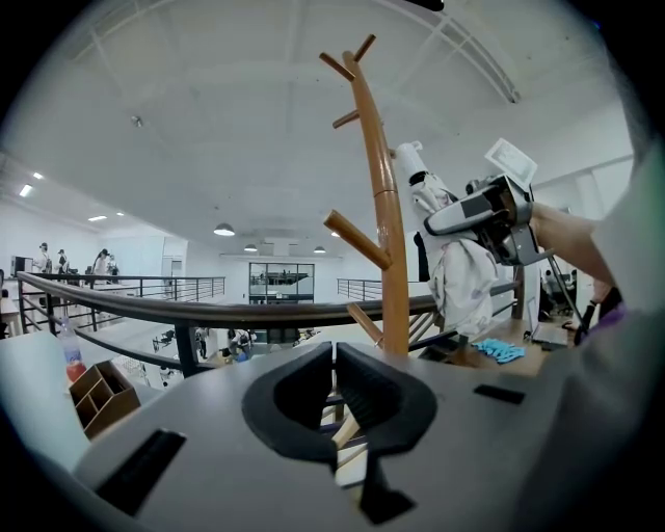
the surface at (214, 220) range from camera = 421 centimetres
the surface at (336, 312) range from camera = 55 centimetres
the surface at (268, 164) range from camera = 280 centimetres
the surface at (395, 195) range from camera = 19 centimetres
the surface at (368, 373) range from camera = 7 centimetres
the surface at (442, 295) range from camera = 16 centimetres
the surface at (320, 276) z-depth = 696 centimetres
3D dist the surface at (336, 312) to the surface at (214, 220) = 546 centimetres
